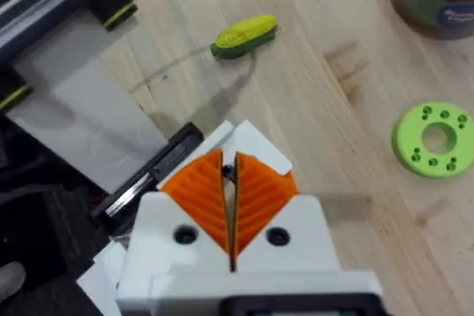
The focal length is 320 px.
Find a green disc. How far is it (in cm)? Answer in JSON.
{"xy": [442, 115], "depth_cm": 37.7}
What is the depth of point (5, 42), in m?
0.13
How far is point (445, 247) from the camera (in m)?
0.37
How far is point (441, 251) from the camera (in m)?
0.37
